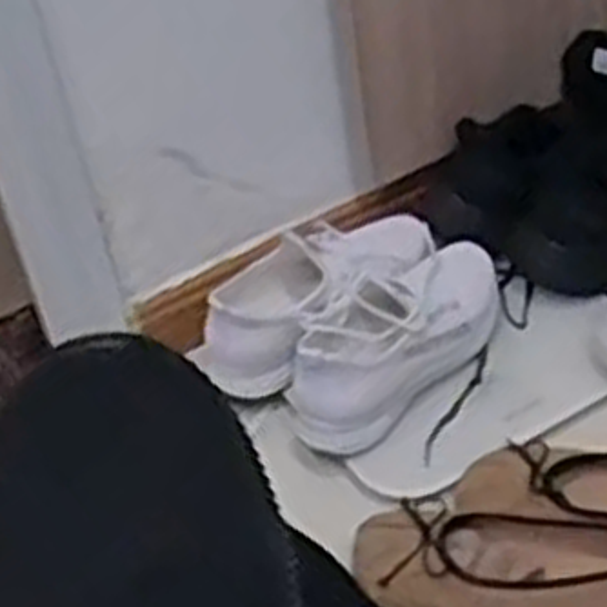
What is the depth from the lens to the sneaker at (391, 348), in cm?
115.4
